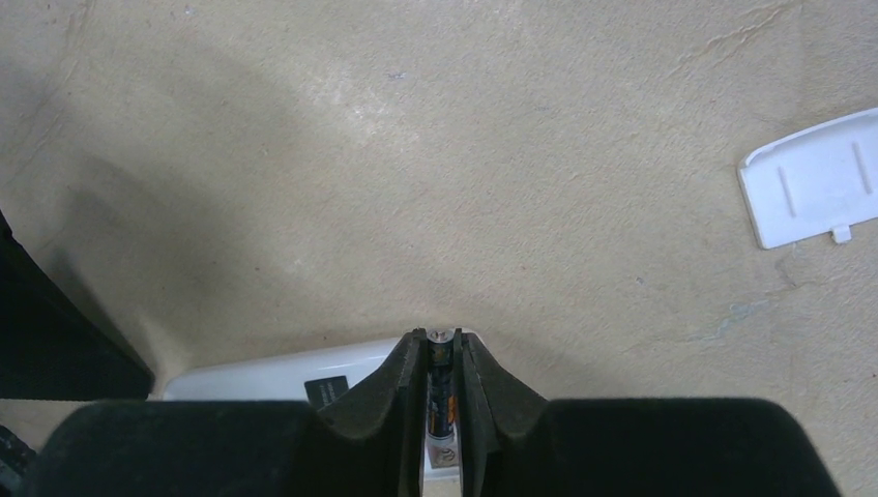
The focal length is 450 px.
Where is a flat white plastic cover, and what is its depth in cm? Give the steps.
Location: (813, 192)
Edge pixels: (803, 130), (839, 243)
Span in pixels = sqrt((839 - 803)^2 + (243 - 130)^2) = 119 px
Actual span ≈ 4.0 cm
Distance from the camera = focal length * actual span / span in pixels = 450 * 4.0 / 119 = 15.1 cm
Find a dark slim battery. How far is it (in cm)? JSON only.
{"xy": [442, 400], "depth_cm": 13.5}
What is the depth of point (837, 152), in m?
0.148
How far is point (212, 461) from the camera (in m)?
0.031
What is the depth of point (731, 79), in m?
0.152
